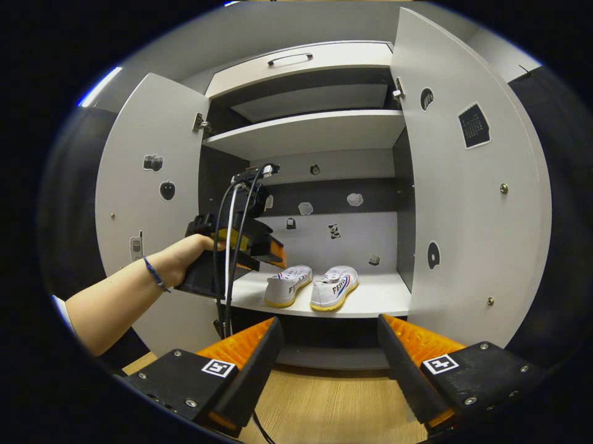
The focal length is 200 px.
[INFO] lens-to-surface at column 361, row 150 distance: 58 cm
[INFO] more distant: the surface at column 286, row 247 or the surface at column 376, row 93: the surface at column 286, row 247
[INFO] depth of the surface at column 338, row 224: 62 cm
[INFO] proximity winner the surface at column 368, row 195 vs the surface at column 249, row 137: the surface at column 249, row 137
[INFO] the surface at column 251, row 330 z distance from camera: 13 cm
